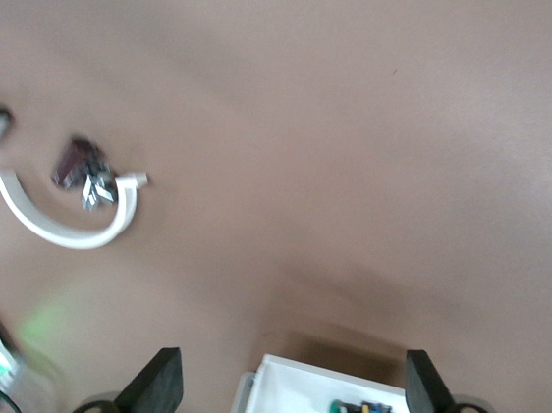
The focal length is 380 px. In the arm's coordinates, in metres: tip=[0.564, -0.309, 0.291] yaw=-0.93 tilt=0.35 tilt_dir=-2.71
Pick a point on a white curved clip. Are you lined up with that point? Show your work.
White curved clip: pixel (71, 237)
Where the gripper would land: (326, 174)
Gap right in the picture ≈ -0.327 m
Gap up in the picture ≈ -0.083 m
Picture right, in the arm's axes = (cos(yaw), sin(yaw)) = (cos(-0.93), sin(-0.93)) = (0.598, -0.802)
Picture up, in the arm's axes = (-sin(yaw), cos(yaw)) = (0.802, 0.598)
Move = gap right × picture right + gap up × picture up = -0.327 × (0.598, -0.802) + (-0.083) × (0.802, 0.598) = (-0.262, 0.213) m
Target = tip + move = (0.564, -0.309) + (-0.262, 0.213) = (0.302, -0.096) m
Distance to move = √((-0.262)² + 0.213²) = 0.338 m
Lined up (within 0.02 m)? 0.338 ≥ 0.02, so no
